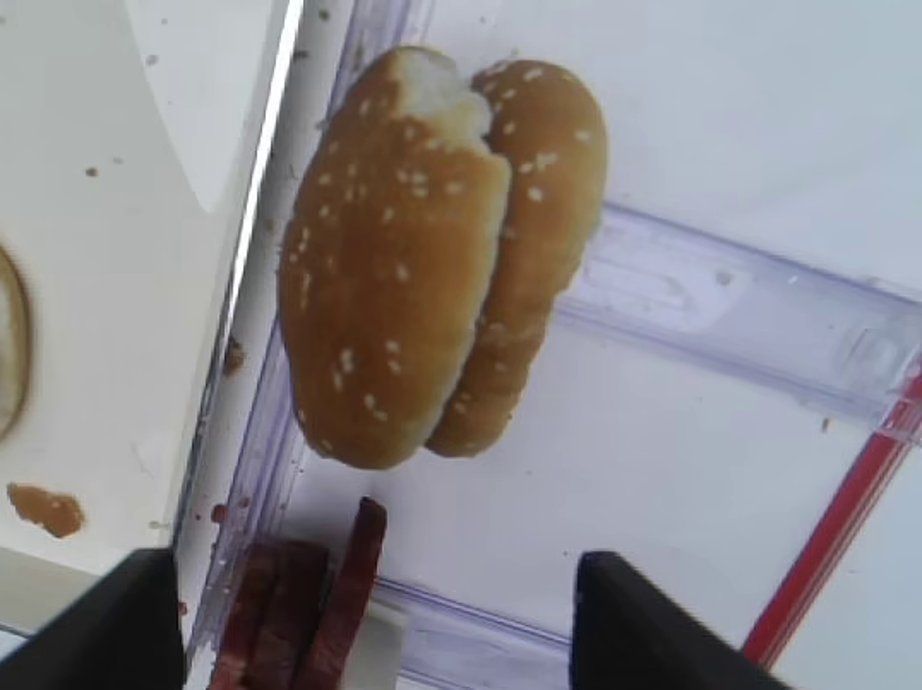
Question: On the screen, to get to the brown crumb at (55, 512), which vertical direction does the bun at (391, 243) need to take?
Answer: down

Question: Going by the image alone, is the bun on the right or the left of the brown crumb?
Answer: right

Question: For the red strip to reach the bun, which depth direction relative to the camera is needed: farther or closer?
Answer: closer

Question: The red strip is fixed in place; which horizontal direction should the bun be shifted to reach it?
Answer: right

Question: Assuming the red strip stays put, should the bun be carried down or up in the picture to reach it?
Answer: down

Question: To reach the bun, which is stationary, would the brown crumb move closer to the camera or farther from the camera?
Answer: closer

